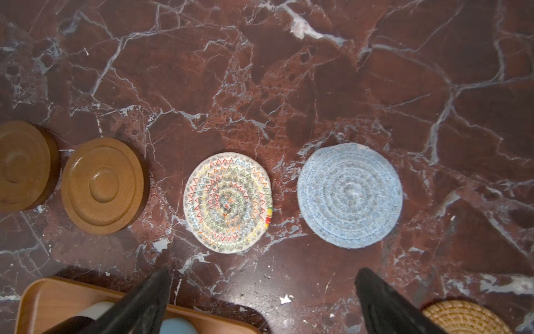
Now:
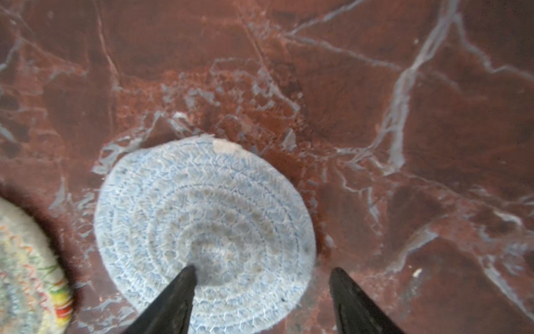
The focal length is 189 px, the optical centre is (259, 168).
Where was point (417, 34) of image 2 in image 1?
[437, 111]
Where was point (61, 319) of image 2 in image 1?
[267, 224]
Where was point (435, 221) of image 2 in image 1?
[457, 189]
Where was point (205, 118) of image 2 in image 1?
[351, 135]
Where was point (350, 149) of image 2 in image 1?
[413, 152]
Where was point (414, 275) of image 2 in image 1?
[451, 219]
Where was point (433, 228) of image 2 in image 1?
[457, 193]
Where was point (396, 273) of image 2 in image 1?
[441, 217]
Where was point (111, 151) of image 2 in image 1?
[308, 145]
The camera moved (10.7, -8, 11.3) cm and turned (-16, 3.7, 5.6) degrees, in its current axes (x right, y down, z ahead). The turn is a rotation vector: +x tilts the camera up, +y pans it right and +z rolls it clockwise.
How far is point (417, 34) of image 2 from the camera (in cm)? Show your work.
Match in image 1: (437, 111)
Lens distortion: small, but non-square pixels can throw off triangulation
Depth by eye ≈ 7.5 cm
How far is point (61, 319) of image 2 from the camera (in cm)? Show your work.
Match in image 1: (267, 224)
Lens distortion: small, but non-square pixels can throw off triangulation
Depth by eye ≈ 10.4 cm
